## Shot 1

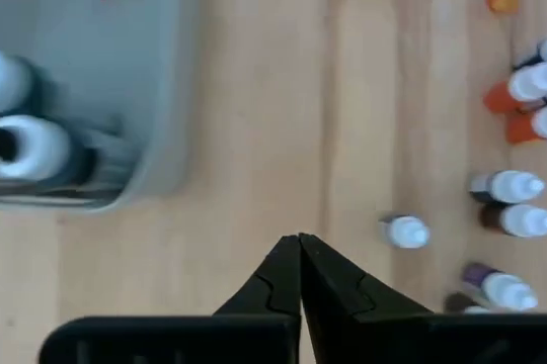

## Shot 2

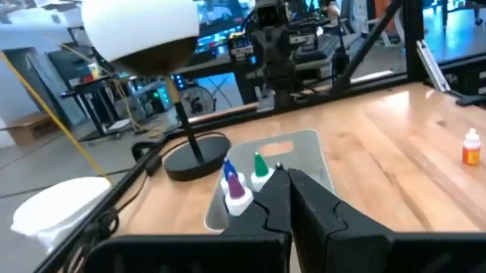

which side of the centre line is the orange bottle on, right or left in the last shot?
right
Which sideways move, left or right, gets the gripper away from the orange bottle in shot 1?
left
